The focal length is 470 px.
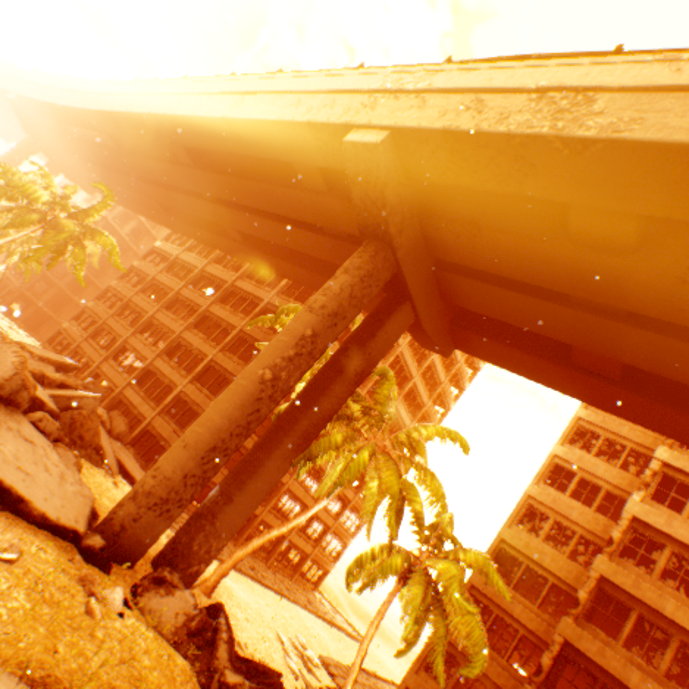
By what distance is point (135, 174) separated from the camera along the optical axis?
3610 cm

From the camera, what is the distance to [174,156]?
29960 mm

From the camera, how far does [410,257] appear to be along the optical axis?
17943 millimetres

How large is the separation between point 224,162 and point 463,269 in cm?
1586

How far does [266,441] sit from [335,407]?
2.98m

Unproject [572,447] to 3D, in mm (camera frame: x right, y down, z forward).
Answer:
(13557, 6099, 29254)

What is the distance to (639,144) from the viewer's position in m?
10.5

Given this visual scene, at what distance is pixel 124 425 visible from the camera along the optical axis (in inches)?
986

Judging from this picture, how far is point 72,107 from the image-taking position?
1341 inches

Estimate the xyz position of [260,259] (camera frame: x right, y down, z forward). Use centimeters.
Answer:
(-585, -593, 3190)

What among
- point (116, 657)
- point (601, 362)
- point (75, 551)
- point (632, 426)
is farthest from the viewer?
point (632, 426)

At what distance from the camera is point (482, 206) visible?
16.1 metres

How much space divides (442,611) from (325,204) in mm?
16195

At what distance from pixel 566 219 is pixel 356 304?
7.14 metres

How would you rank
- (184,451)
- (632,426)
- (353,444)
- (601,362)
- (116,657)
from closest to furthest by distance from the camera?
1. (116,657)
2. (184,451)
3. (601,362)
4. (353,444)
5. (632,426)

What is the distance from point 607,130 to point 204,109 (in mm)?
18406

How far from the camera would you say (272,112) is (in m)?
18.9

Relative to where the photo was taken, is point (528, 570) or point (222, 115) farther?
point (528, 570)

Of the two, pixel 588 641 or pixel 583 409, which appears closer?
pixel 588 641

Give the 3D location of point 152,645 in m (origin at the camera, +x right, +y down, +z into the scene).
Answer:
(-4.18, 6.46, 10.09)

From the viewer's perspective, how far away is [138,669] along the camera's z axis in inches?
356

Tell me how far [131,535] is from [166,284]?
3240cm

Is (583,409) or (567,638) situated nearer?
(567,638)
